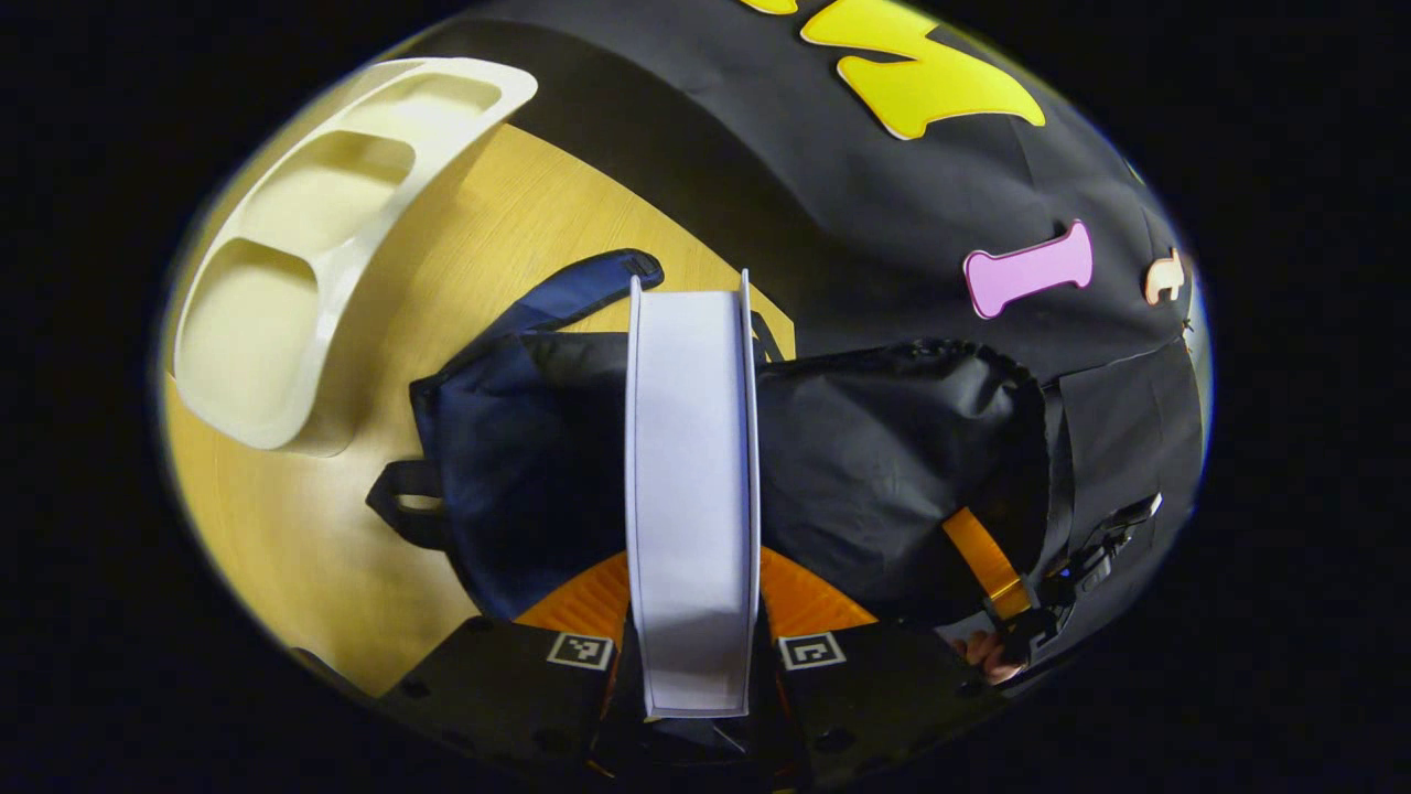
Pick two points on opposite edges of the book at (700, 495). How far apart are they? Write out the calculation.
True span ≈ 4.0 cm
Edge pixels: (625, 498), (759, 494)
Apparent span = √((759 - 625)² + (498 - 494)²) = 134 px
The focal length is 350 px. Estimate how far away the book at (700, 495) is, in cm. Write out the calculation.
Depth = focal length × true span / apparent span = 350 × 4.0 / 134 = 10.4 cm
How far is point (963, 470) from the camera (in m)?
0.191
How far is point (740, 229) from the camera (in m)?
0.448
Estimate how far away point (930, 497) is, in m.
0.201
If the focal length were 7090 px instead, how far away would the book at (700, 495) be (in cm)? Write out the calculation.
Depth = focal length × true span / apparent span = 7090 × 4.0 / 134 = 211.6 cm
